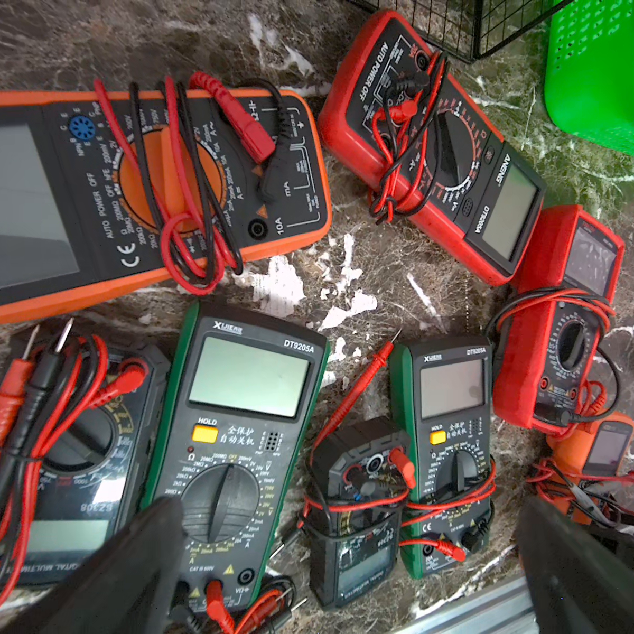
Input: Along the image's horizontal, which way should someone push the green-edged multimeter @ 248,366 to move it toward the red multimeter @ 476,216, left or right?
Output: right
Input: Knock the orange multimeter @ 15,192 into the green-edged multimeter @ 248,366: which way does the green-edged multimeter @ 248,366 go on camera, right or left?
Output: right
Input: Pushing the red multimeter @ 476,216 from its right side in the image, would it travel toward the edge or the middle of the photo?
Output: the middle
Input: After mirroring the image left-to-right, on which side of the gripper, left or right, would the orange multimeter @ 15,192 sit?
Output: right
